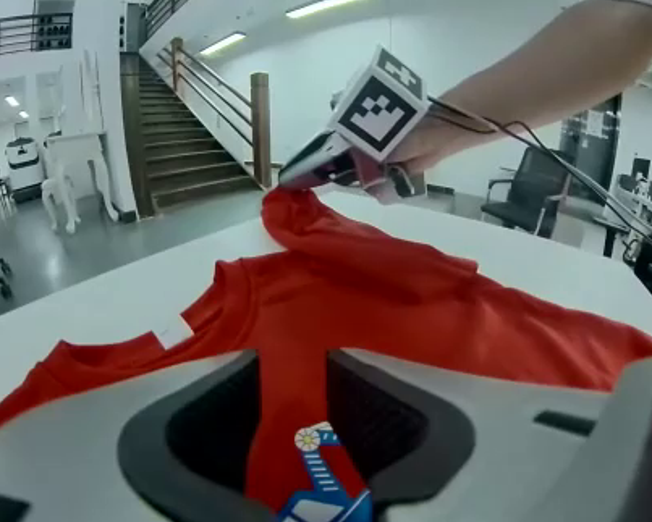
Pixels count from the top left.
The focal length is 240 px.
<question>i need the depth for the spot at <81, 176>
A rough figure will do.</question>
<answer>It's about 2.0 meters away.</answer>
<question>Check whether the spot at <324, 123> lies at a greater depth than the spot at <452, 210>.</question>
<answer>Yes</answer>
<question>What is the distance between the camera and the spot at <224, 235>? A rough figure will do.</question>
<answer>Looks like 0.3 meters.</answer>
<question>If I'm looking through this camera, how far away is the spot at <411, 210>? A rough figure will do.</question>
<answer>Somewhere near 0.4 meters.</answer>
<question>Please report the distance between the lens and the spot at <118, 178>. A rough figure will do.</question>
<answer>1.4 meters from the camera.</answer>
